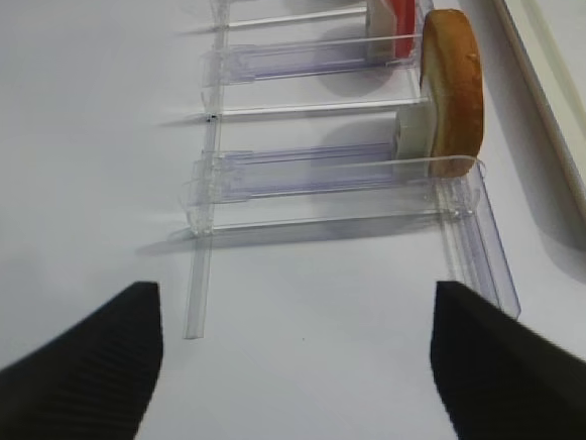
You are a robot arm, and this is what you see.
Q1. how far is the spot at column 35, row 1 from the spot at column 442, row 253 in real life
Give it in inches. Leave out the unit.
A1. 17.6

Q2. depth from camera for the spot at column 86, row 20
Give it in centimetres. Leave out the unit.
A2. 45.2

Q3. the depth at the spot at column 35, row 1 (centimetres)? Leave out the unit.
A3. 47.5

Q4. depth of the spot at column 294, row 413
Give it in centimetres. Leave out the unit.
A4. 25.7

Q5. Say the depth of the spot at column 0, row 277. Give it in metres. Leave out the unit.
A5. 0.323

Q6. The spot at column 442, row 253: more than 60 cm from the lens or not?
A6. no

